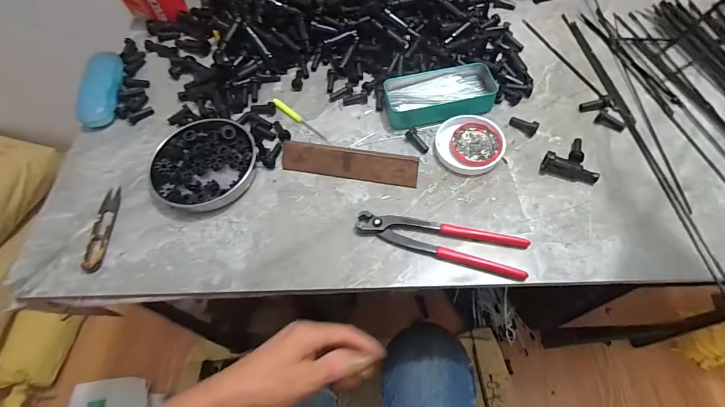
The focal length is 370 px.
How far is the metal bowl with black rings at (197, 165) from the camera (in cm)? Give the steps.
Opposite edges: (149, 166), (256, 166)
Physical size parallel to the image plane ≈ 14.3 cm
Apparent size = 256 - 149 = 107 px
Distance from the camera = focal length * physical size / apparent size = 370 * 14.3 / 107 = 49.4 cm
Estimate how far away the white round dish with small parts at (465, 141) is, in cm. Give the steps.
Opposite edges: (433, 145), (506, 145)
Physical size parallel to the image plane ≈ 9.6 cm
Apparent size = 506 - 433 = 73 px
Distance from the camera = focal length * physical size / apparent size = 370 * 9.6 / 73 = 48.7 cm
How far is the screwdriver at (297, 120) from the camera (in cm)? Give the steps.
Opposite edges: (272, 99), (329, 142)
Physical size parallel to the image plane ≈ 10.3 cm
Apparent size = sqrt((329 - 272)^2 + (142 - 99)^2) = 71 px
Distance from the camera = focal length * physical size / apparent size = 370 * 10.3 / 71 = 53.7 cm
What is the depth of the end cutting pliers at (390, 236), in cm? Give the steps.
Opposite edges: (357, 215), (526, 248)
Physical size parallel to the image plane ≈ 20.1 cm
Apparent size = sqrt((526 - 357)^2 + (248 - 215)^2) = 172 px
Distance from the camera = focal length * physical size / apparent size = 370 * 20.1 / 172 = 43.2 cm
